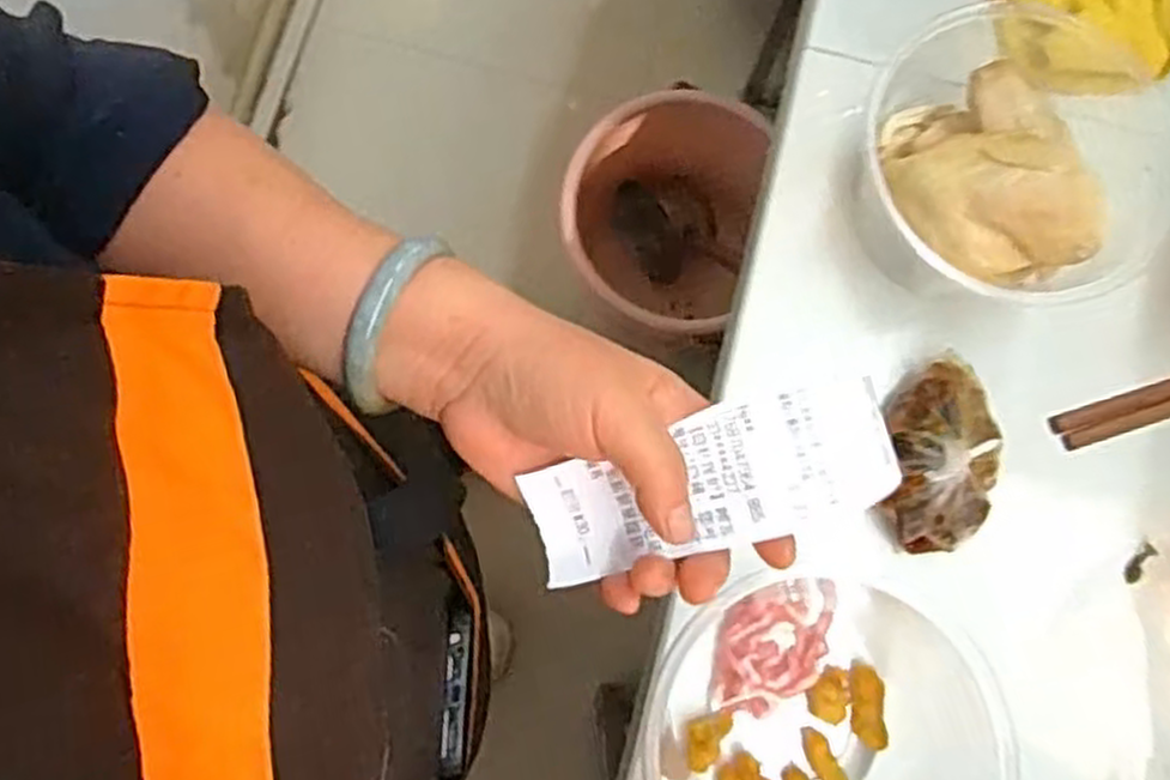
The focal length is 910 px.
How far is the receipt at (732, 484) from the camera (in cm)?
35.5
